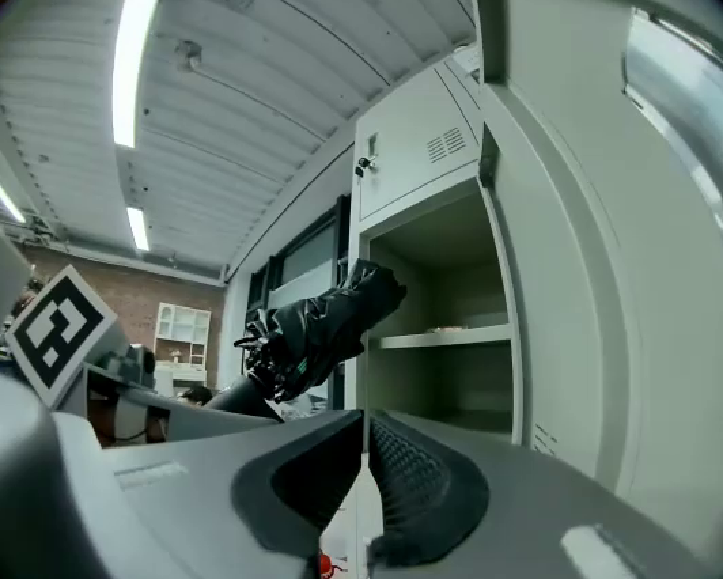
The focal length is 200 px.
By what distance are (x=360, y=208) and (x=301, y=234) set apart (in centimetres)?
206.5

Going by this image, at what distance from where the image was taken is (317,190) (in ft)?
5.881

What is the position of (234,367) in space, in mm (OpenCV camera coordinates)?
(-2121, 1257, 2950)

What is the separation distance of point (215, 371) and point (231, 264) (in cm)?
204.3

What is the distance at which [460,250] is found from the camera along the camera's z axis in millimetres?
480

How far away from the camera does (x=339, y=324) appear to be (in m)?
0.185

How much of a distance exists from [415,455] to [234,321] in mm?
3729

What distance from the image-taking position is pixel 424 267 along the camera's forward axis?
1.963 ft

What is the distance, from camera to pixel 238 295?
3197 millimetres

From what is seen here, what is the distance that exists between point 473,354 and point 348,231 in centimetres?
142.1

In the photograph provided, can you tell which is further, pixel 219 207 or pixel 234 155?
pixel 219 207

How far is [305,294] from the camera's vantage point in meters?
2.002

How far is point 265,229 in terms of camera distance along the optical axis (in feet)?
7.668

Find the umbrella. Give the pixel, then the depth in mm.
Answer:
[322,325], 176 mm

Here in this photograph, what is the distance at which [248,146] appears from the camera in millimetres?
1485

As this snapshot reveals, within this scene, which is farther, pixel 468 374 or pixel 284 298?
pixel 284 298

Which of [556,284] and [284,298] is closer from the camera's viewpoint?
[556,284]

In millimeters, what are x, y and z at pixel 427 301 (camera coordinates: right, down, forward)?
(203, 34, 614)
